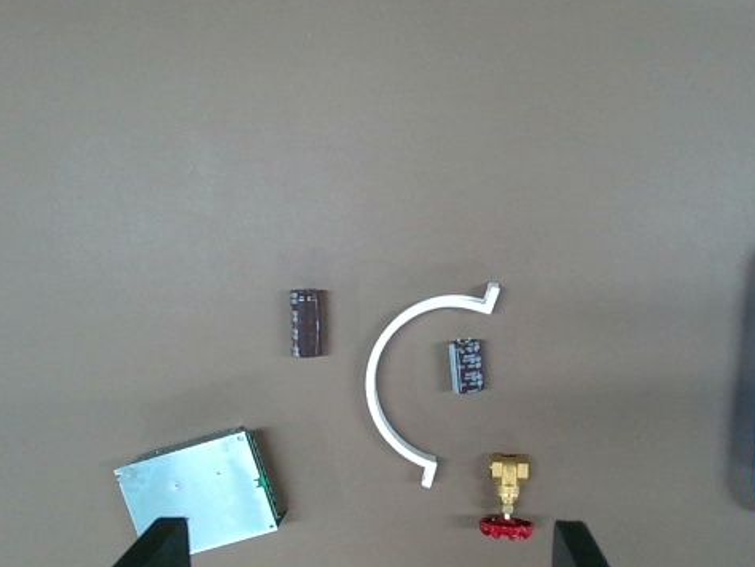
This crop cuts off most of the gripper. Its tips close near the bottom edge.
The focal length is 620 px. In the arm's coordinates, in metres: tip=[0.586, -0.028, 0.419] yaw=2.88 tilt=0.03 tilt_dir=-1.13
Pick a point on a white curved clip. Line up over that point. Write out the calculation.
White curved clip: pixel (485, 305)
Spot straight below the gripper: (408, 356)
Error right in the image ≈ 0.070 m
Error up in the image ≈ 0.049 m
Image right, in the arm's axes = (cos(yaw), sin(yaw)) = (cos(2.88), sin(2.88)) = (-0.966, 0.259)
Image up, in the arm's axes = (-sin(yaw), cos(yaw)) = (-0.259, -0.966)
Move = error right · image right + error up · image up = 0.070 · (-0.966, 0.259) + 0.049 · (-0.259, -0.966) = (-0.080, -0.029) m
Goal = tip + move = (0.586, -0.028) + (-0.080, -0.029) = (0.506, -0.057) m
Distance to move = √((-0.080)² + (-0.029)²) = 0.085 m
Lined up already (within 0.02 m)? 0.085 ≥ 0.02, so no
